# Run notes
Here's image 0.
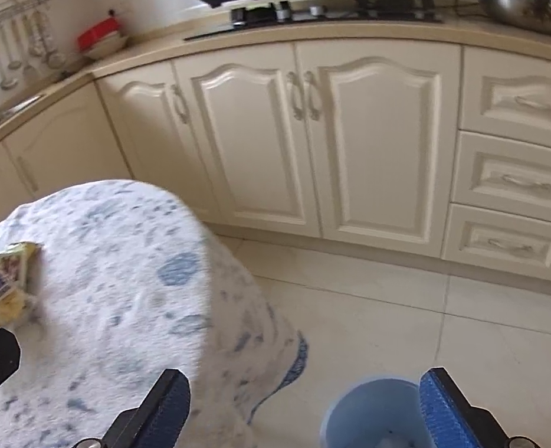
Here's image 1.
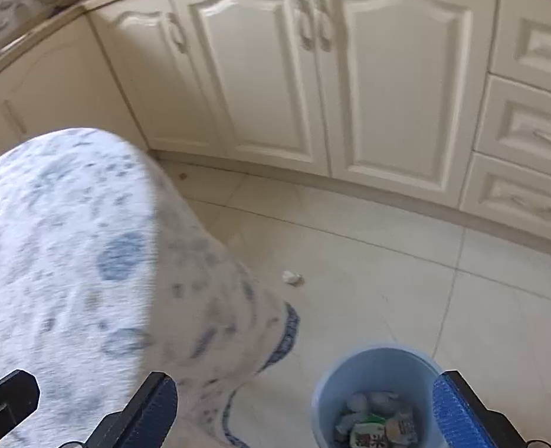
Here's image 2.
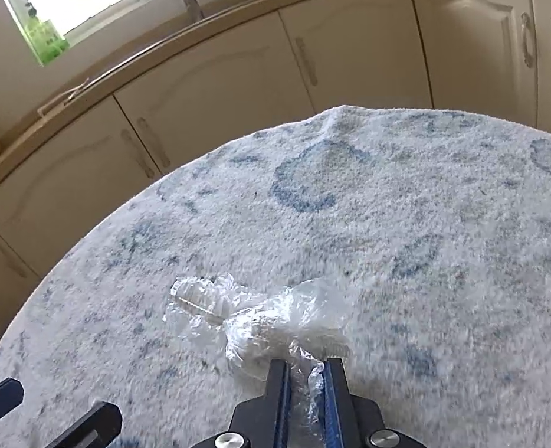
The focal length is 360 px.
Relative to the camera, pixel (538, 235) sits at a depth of 14.1 cm.
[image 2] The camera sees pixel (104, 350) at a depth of 19.3 cm.
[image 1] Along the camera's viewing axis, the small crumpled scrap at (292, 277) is 98.5 cm out.
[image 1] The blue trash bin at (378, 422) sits 64.5 cm from the camera.
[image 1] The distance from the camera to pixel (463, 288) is 87.3 cm.
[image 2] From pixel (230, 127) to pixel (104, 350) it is 72.8 cm.
